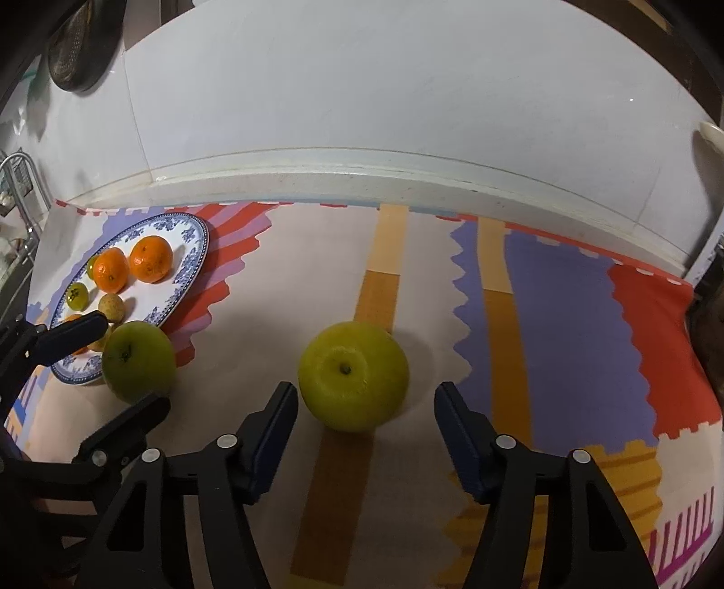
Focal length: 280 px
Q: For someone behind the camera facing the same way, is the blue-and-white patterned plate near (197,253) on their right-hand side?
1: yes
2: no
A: 2
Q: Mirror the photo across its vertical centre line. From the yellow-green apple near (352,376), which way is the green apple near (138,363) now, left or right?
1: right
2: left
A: 1
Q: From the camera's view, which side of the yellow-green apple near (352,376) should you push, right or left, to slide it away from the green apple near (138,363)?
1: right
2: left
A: 2
